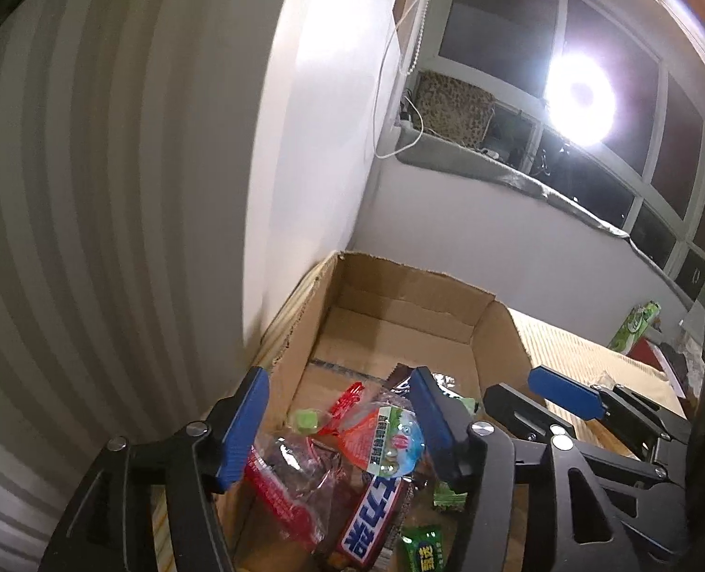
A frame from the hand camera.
Query: Is the surface at <159, 187> nearer the camera than the surface at <572, 366> is?
[1] No [2] Yes
Result: 2
Query: the camera and the surface at <168, 261> less than 70 millimeters apart?
[1] No [2] Yes
Result: 1
Query: Which has the larger distance to the camera, the surface at <524, 148> or the surface at <464, 237>?
[1] the surface at <524, 148> [2] the surface at <464, 237>
Result: 1
Query: In this image, which is closer: the surface at <497, 273> or the surface at <274, 227>?
[1] the surface at <274, 227> [2] the surface at <497, 273>
Result: 1
Query: Estimate the true distance between the surface at <497, 273> and the surface at <524, 148>.
[1] 869 millimeters [2] 4069 millimeters [3] 1881 millimeters [4] 402 millimeters
Result: 1
Query: In the actual world, the surface at <159, 187> is how far from the surface at <168, 261>?
[1] 11 millimeters [2] 50 millimeters [3] 24 millimeters [4] 5 millimeters
Result: 2
